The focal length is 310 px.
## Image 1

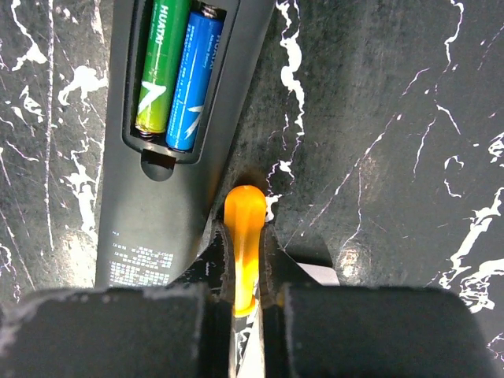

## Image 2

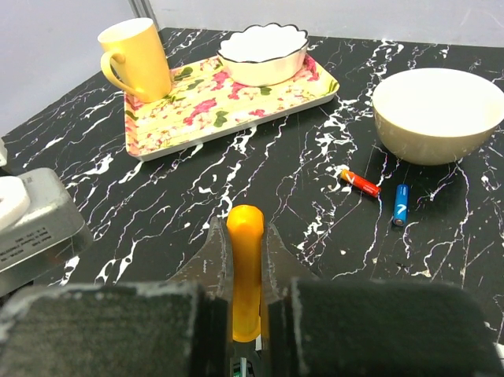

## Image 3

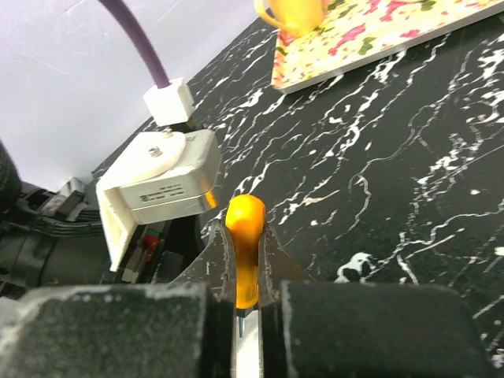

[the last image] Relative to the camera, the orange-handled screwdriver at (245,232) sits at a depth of 0.123 metres.
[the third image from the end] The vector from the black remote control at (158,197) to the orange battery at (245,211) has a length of 0.035 metres.
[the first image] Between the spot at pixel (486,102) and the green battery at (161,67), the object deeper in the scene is the spot at pixel (486,102).
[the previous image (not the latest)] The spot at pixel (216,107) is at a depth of 0.447 metres.
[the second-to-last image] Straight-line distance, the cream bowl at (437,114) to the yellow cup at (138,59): 0.385 metres.
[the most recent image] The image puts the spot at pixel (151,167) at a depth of 0.125 metres.
